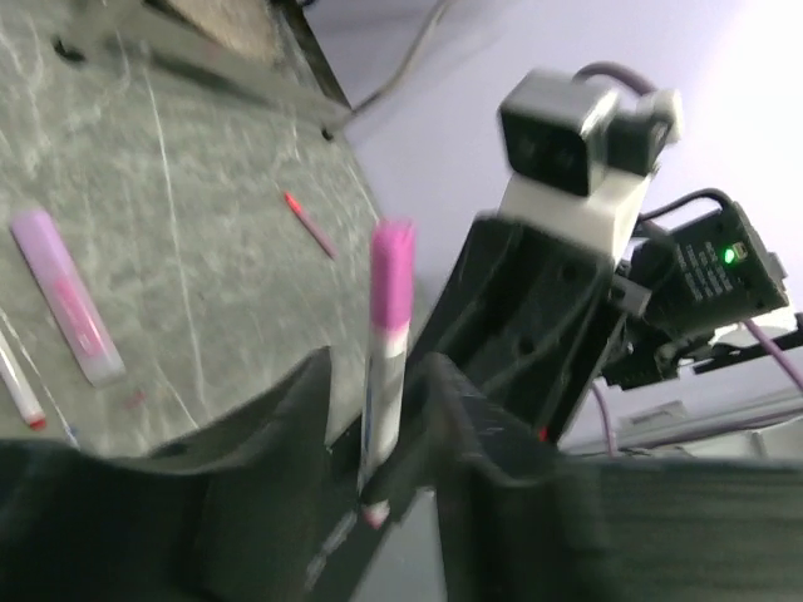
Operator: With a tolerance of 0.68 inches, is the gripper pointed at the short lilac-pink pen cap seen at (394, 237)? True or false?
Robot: False
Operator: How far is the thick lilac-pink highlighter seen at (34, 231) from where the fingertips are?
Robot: 283 millimeters
